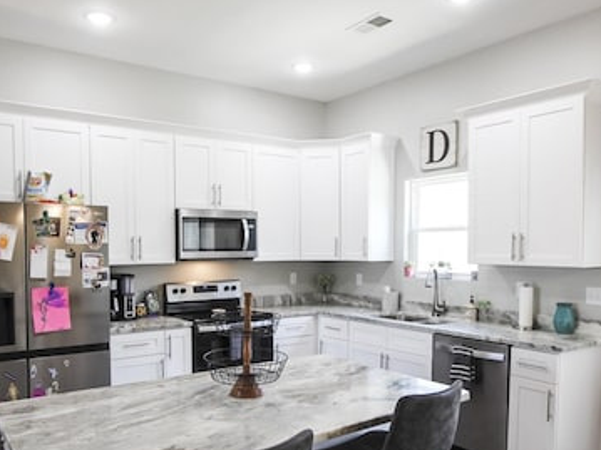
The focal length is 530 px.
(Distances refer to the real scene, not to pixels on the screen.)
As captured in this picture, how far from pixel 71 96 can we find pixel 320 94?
2.46 metres

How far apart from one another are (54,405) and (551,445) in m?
2.84

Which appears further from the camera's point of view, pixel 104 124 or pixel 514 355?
pixel 104 124

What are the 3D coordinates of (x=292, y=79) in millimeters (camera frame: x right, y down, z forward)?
(-84, -1355, 5134)

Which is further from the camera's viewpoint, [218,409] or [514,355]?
[514,355]

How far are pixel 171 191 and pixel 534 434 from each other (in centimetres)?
328

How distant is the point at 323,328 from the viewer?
16.0ft

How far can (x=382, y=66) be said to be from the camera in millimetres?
4789

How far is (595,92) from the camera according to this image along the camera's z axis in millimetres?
3439

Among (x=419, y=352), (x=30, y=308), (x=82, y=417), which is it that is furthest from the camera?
(x=419, y=352)

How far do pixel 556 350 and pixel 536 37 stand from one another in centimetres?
229

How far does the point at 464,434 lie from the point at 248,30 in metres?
3.31

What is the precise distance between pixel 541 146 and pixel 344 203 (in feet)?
6.36

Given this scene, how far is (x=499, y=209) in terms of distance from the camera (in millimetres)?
3874

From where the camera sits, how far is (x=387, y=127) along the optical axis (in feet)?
17.0

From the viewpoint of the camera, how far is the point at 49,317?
133 inches

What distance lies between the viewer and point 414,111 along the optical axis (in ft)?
16.2

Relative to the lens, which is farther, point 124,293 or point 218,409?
point 124,293

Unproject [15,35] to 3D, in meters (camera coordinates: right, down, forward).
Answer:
(-2.12, -1.39, 4.04)

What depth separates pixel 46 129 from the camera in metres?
3.97

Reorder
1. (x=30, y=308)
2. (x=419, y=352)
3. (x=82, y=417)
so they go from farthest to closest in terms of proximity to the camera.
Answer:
(x=419, y=352)
(x=30, y=308)
(x=82, y=417)

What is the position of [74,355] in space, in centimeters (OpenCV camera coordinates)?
(-152, 88, 346)

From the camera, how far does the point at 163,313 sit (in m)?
4.62
